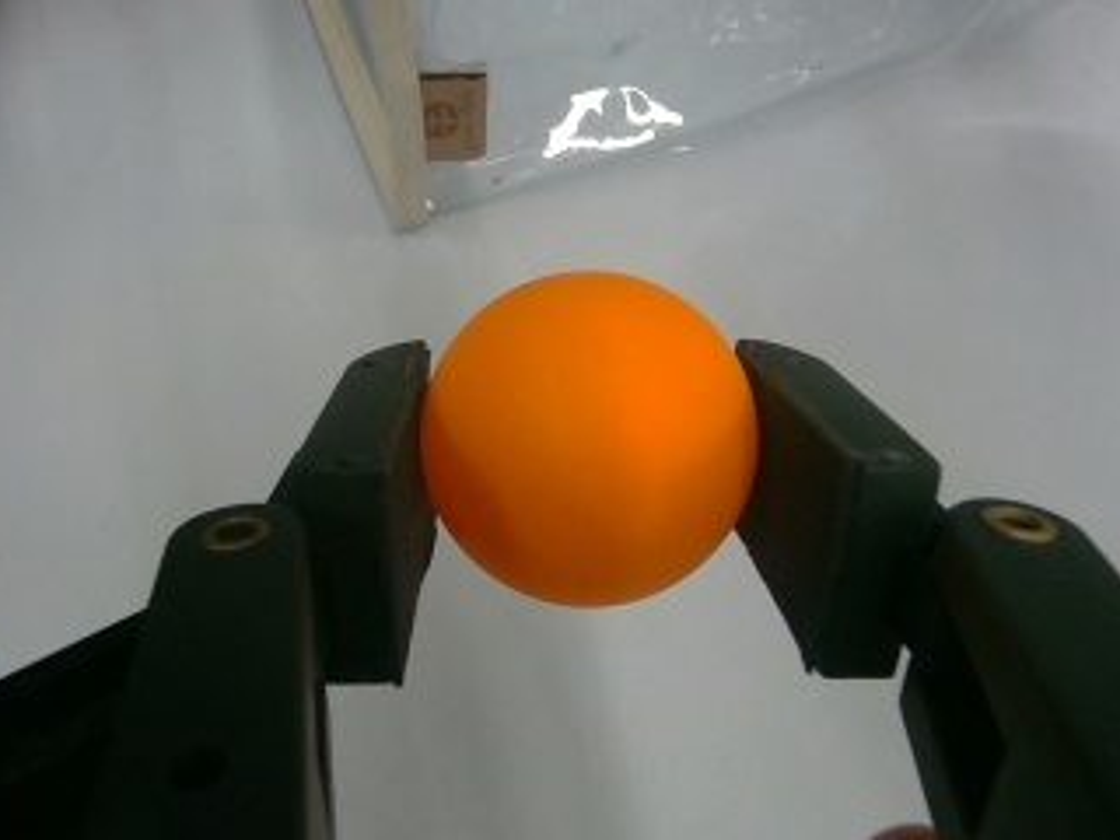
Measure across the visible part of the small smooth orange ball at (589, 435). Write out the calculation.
Actual span ≈ 4.1 cm
Edges: (589, 274), (589, 603)
Span in the image = 603 - 274 = 329 px
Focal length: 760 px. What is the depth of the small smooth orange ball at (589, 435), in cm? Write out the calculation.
Depth = focal length × actual span / span in the image = 760 × 4.1 / 329 = 9.5 cm
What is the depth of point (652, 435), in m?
0.087
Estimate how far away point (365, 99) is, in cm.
24.4
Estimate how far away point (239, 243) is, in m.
0.244
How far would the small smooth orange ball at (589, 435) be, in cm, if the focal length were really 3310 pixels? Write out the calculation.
Depth = focal length × actual span / span in the image = 3310 × 4.1 / 329 = 41.2 cm
